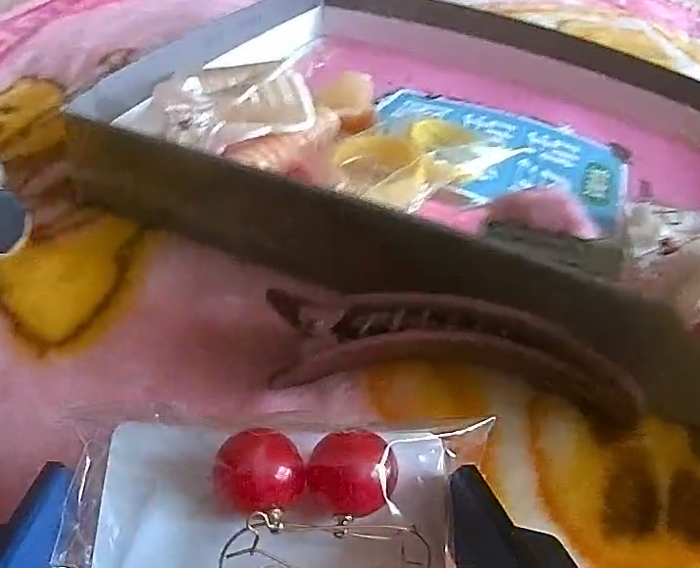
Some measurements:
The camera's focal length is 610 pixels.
Tell me how far into the scene the surface at 309,474 sits, measured from the camera. Report lengths in centimetres. Maybe 10.4cm.
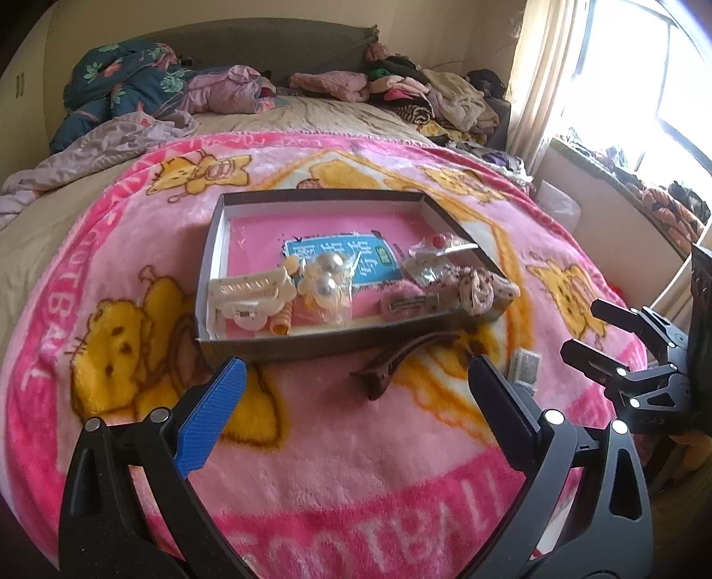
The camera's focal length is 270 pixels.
Tell me how far into the scene the surface at 382,443 sits, measured from the camera. Report lengths in centimetres. Maybe 17.7cm.
